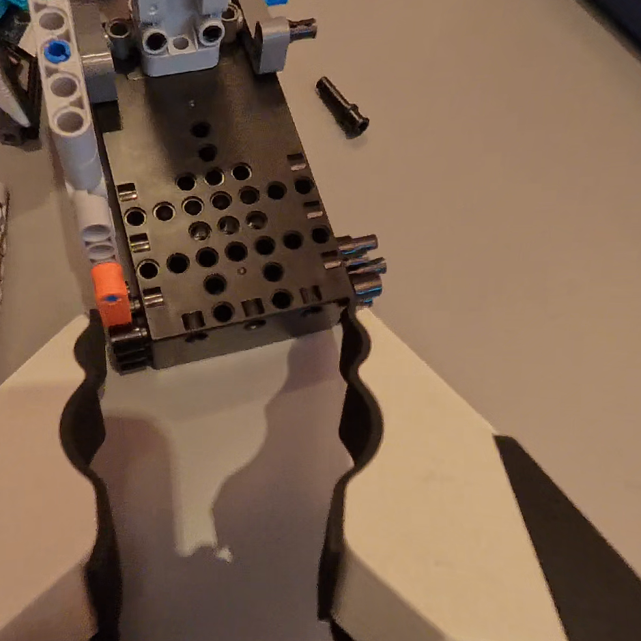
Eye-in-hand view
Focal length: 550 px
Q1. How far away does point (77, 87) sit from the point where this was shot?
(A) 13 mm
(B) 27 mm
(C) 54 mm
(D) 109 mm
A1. D

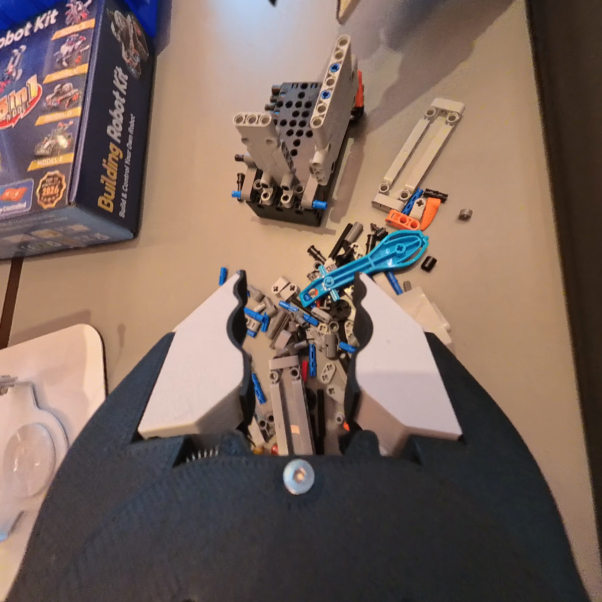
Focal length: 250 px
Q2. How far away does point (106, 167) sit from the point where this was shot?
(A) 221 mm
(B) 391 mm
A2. A

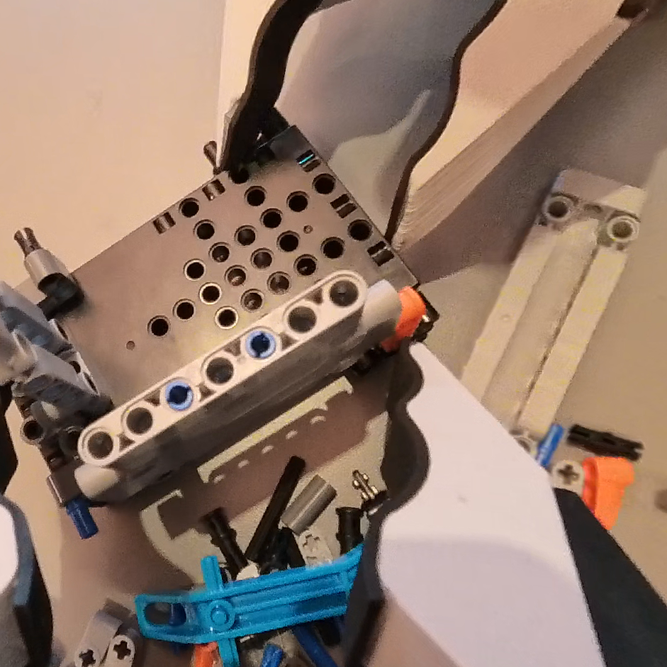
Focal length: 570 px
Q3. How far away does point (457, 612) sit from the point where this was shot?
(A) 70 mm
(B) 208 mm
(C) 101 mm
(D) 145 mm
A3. A

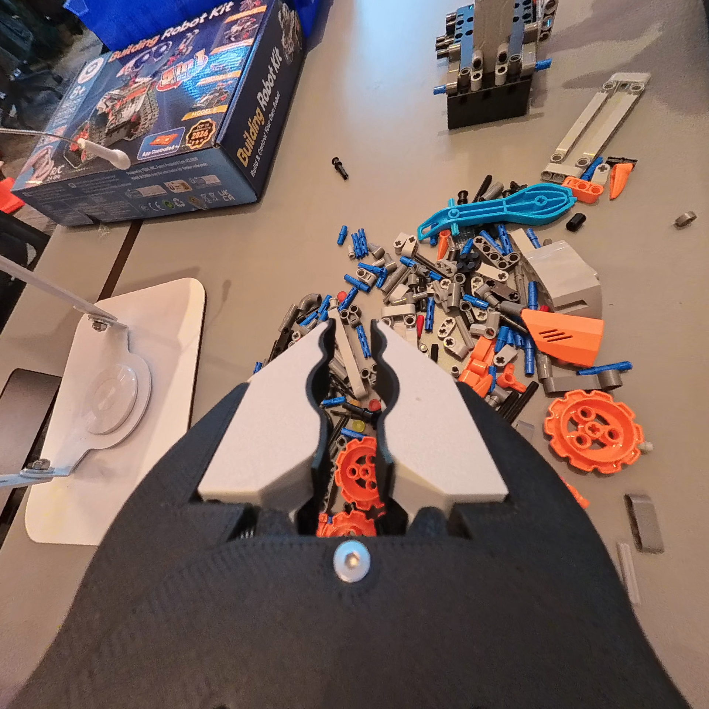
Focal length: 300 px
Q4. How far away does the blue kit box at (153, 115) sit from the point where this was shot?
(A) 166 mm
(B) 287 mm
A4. B

